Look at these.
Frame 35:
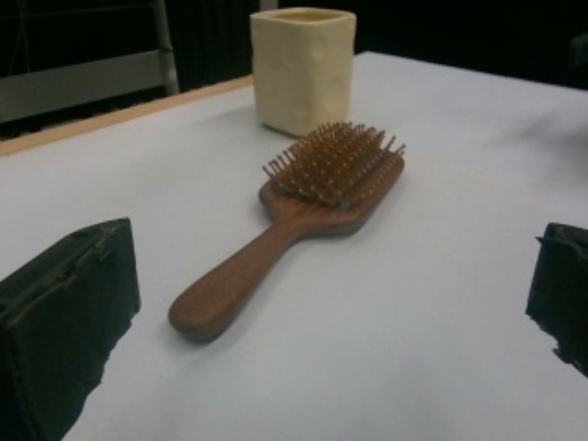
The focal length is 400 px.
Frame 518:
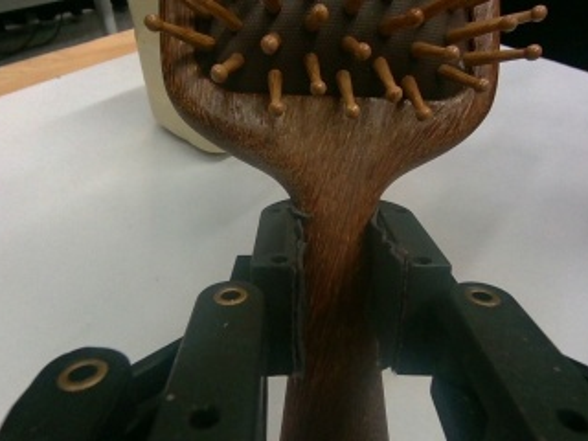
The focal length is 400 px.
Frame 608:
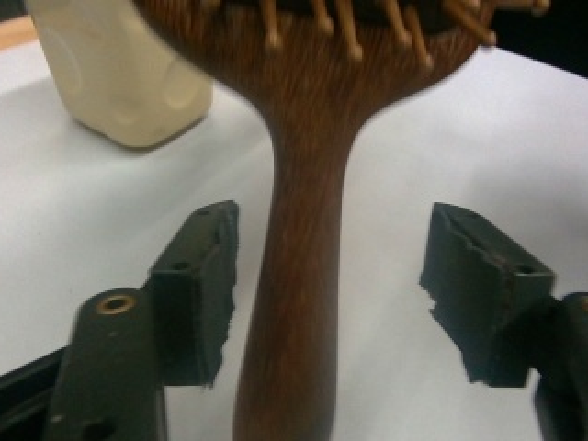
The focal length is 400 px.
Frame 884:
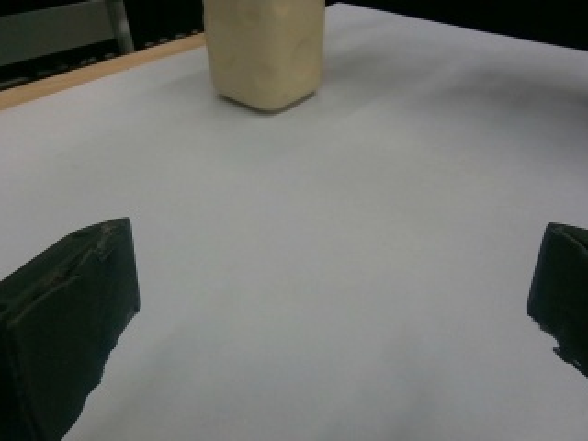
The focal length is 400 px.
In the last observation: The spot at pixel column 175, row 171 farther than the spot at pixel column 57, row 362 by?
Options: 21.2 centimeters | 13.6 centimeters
21.2 centimeters
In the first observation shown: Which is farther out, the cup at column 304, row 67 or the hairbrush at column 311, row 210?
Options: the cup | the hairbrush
the cup
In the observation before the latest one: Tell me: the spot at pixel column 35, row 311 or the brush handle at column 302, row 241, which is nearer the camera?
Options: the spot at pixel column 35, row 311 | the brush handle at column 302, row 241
the brush handle at column 302, row 241
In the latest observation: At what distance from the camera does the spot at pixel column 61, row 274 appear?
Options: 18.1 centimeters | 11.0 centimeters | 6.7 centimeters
6.7 centimeters
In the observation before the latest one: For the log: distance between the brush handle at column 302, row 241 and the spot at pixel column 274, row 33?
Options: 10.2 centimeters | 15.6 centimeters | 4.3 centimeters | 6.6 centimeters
4.3 centimeters
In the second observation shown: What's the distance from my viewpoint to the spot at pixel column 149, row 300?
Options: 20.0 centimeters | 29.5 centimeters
20.0 centimeters
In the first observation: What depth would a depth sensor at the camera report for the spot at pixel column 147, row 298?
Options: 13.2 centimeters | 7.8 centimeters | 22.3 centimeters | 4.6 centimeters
22.3 centimeters
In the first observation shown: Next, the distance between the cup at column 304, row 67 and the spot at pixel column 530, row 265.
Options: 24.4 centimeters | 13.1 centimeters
24.4 centimeters
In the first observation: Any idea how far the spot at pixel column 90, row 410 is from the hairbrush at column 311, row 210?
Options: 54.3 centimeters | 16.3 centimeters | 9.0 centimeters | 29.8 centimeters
16.3 centimeters
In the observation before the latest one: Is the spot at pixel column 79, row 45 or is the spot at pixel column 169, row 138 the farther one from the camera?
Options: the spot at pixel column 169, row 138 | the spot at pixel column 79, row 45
the spot at pixel column 169, row 138
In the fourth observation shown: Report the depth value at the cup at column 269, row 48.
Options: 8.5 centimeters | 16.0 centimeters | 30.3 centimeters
30.3 centimeters
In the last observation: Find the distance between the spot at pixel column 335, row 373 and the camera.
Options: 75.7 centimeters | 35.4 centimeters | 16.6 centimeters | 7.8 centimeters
16.6 centimeters
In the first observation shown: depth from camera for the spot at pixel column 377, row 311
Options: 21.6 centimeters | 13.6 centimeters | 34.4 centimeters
21.6 centimeters
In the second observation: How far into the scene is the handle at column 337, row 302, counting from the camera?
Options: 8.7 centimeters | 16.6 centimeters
8.7 centimeters
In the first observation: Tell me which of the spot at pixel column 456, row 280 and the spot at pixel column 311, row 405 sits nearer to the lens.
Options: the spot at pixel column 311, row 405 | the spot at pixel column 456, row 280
the spot at pixel column 311, row 405
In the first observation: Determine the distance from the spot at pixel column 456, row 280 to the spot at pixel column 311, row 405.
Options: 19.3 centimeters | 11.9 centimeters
11.9 centimeters
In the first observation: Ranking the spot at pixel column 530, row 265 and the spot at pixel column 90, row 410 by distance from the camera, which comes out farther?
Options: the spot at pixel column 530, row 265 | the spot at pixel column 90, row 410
the spot at pixel column 530, row 265
